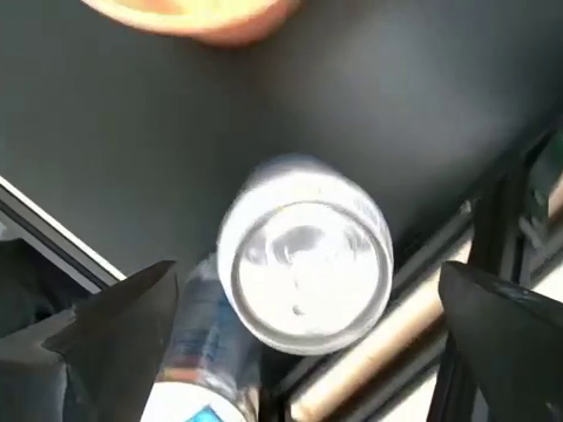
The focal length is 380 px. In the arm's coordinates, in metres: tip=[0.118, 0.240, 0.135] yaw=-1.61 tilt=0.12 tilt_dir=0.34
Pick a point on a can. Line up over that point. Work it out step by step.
Can: pixel (305, 273)
Going straight down, the gripper lands at: (306, 254)
Error right in the picture ≈ -0.001 m
Error up in the picture ≈ -0.006 m
Picture right, in the arm's axes = (cos(yaw), sin(yaw)) = (cos(-1.61), sin(-1.61)) = (-0.039, -0.999)
Picture up, in the arm's axes = (-sin(yaw), cos(yaw)) = (0.999, -0.039)
Move = error right * picture right + error up * picture up = -0.001 * (-0.039, -0.999) + (-0.006) * (0.999, -0.039) = (-0.006, 0.001) m
New position = tip + move = (0.118, 0.240) + (-0.006, 0.001) = (0.112, 0.241) m
Length of the move = sqrt((-0.006)^2 + 0.001^2) = 0.006 m
Already lined up (within 0.02 m)? 0.006 < 0.02, so yes
